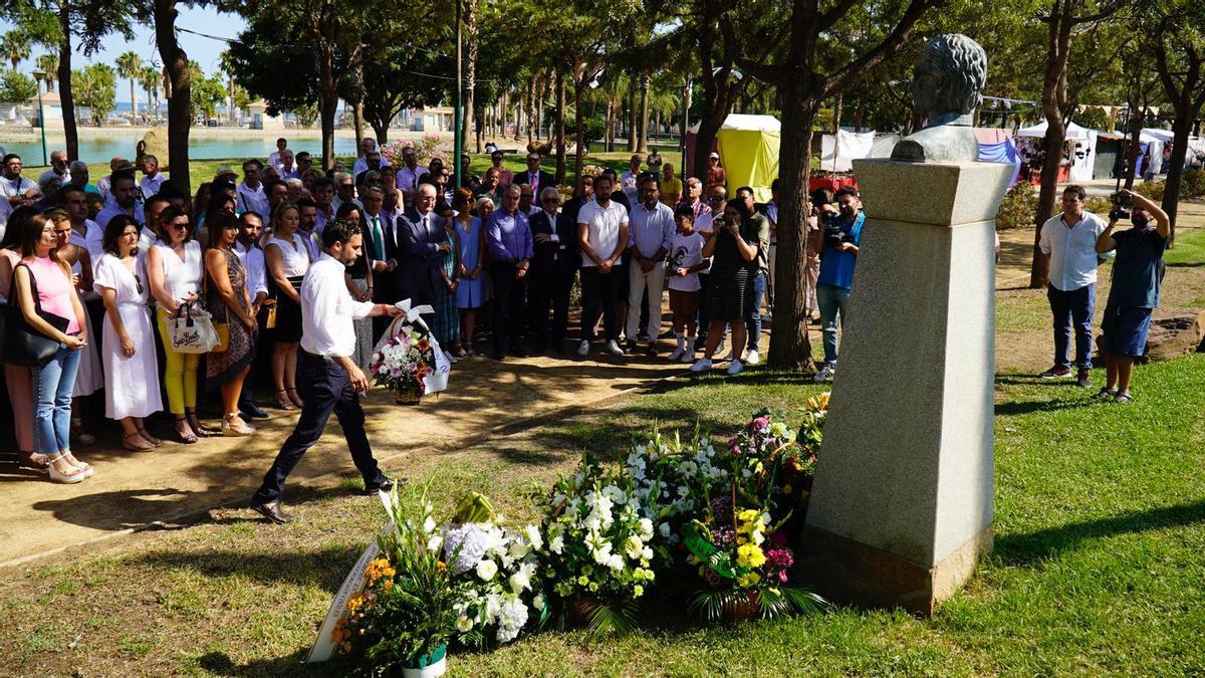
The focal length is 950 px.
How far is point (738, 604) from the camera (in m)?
5.031
